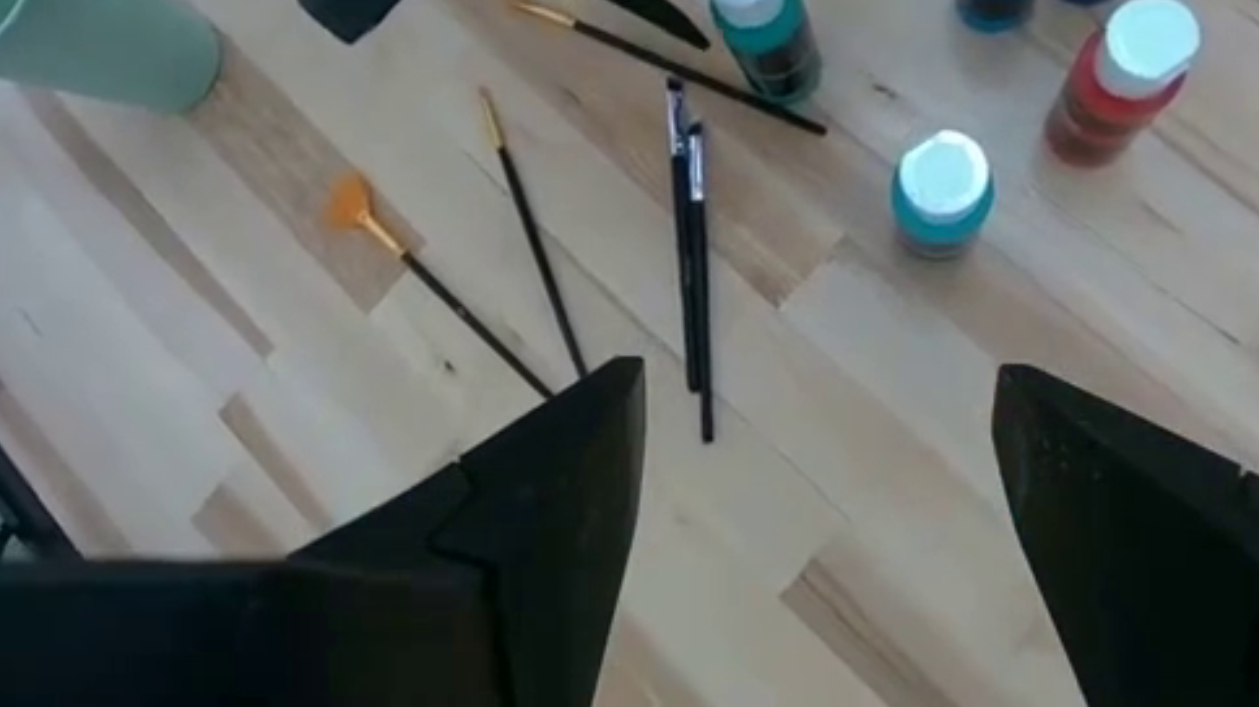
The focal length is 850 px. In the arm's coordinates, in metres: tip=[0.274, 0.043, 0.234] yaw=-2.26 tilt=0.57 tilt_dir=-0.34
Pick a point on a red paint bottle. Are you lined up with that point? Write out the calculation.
Red paint bottle: pixel (1127, 74)
Where the gripper would land: (902, 398)
Gap right in the image ≈ 0.073 m
Gap up in the image ≈ 0.097 m
Image right, in the arm's axes = (cos(yaw), sin(yaw)) = (cos(-2.26), sin(-2.26)) = (-0.636, -0.772)
Image up, in the arm's axes = (-sin(yaw), cos(yaw)) = (0.772, -0.636)
Move = gap right × image right + gap up × image up = 0.073 × (-0.636, -0.772) + 0.097 × (0.772, -0.636) = (0.028, -0.118) m
Target = tip + move = (0.274, 0.043) + (0.028, -0.118) = (0.302, -0.075) m
Length of the move = √(0.028² + (-0.118)²) = 0.121 m
Lined up (within 0.02 m)? 0.121 ≥ 0.02, so no
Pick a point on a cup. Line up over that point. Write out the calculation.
Cup: pixel (42, 14)
Where the gripper would land: (902, 398)
Gap right in the image ≈ -0.338 m
Gap up in the image ≈ 0.153 m
Image right, in the arm's axes = (cos(yaw), sin(yaw)) = (cos(-2.26), sin(-2.26)) = (-0.636, -0.772)
Image up, in the arm's axes = (-sin(yaw), cos(yaw)) = (0.772, -0.636)
Move = gap right × image right + gap up × image up = -0.338 × (-0.636, -0.772) + 0.153 × (0.772, -0.636) = (0.333, 0.164) m
Target = tip + move = (0.274, 0.043) + (0.333, 0.164) = (0.607, 0.207) m
Length of the move = √(0.333² + 0.164²) = 0.371 m
Lined up before moving (within 0.02 m)? 0.371 ≥ 0.02, so no
